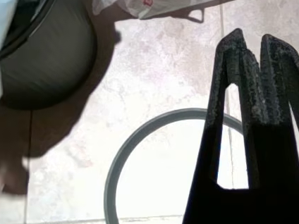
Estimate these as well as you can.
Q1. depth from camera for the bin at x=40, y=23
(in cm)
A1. 49.2 cm

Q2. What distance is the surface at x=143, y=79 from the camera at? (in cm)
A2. 72.8 cm

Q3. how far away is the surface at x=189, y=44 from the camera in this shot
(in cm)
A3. 73.1 cm

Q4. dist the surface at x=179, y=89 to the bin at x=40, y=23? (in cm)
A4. 28.3 cm

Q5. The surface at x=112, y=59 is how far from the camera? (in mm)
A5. 744 mm

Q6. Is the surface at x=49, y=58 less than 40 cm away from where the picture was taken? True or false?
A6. False

